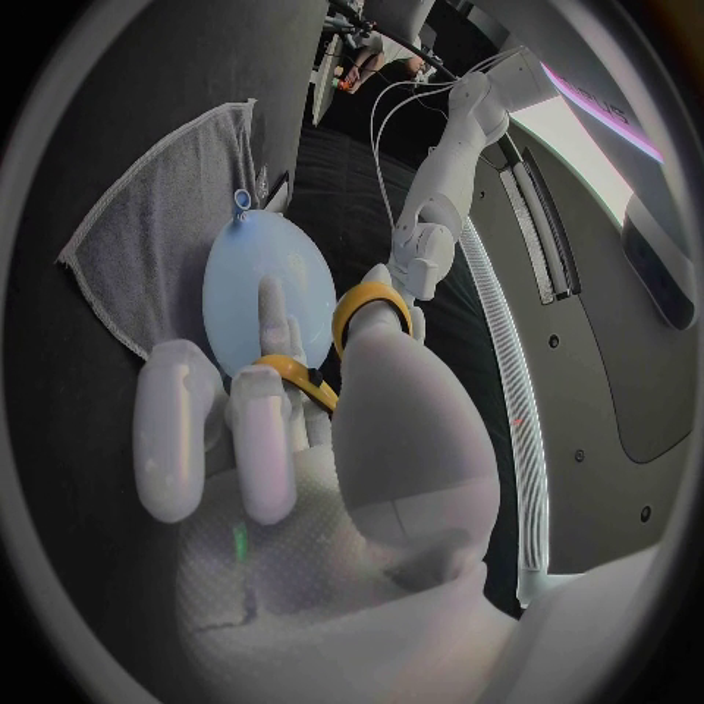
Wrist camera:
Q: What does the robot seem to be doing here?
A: Using a yellow-handled tool near a balloon
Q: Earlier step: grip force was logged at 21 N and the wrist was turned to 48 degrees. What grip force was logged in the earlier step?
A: The logged grip force was 21 N.
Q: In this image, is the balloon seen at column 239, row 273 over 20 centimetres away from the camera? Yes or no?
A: No
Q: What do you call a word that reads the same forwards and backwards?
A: A palindrome
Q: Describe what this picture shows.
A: A pale robot hand has its digits in yellow loops beside a light blue balloon and a grey cloth on a dark surface, with a white robot arm nearby.
